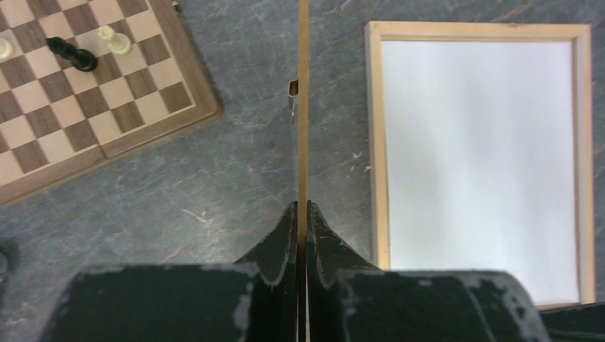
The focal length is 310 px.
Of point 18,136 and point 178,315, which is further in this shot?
point 18,136

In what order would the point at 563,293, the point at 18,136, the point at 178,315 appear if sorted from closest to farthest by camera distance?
the point at 178,315
the point at 18,136
the point at 563,293

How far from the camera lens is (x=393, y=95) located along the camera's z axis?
0.432 metres

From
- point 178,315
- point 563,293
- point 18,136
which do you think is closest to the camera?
point 178,315

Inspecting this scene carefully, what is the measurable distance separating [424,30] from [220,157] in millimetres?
331

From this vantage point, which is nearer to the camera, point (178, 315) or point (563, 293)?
point (178, 315)

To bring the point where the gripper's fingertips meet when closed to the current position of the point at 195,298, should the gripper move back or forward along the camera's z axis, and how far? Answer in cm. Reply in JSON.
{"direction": "back", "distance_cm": 11.8}

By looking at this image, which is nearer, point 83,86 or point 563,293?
point 83,86

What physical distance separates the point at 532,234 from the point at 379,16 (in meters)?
0.398

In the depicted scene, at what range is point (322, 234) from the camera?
4.05 inches

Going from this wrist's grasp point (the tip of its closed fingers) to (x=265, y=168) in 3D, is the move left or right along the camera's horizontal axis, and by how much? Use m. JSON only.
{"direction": "left", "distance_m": 0.054}

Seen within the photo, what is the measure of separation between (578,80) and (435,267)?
35.2 cm

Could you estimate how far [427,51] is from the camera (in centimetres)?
43.7

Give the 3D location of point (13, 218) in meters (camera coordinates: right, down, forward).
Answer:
(-0.360, 0.056, 0.375)

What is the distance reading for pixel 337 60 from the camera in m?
0.422

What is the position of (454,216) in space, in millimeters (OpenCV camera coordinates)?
(214, 64, 449)

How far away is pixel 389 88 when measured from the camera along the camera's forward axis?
43.1 centimetres

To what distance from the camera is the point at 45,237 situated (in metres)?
0.380

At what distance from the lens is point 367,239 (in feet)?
1.422

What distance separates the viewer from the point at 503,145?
1.499 feet

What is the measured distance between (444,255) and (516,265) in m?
0.119

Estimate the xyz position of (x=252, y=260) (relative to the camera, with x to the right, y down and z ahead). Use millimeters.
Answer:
(-15, 24, 83)

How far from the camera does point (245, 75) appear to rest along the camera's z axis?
406mm

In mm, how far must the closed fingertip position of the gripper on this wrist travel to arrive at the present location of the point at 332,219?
284

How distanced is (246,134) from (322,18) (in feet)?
0.615

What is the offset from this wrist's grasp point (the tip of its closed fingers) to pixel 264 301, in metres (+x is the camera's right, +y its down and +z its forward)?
(-0.004, -0.001, -0.107)

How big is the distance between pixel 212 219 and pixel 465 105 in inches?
15.41
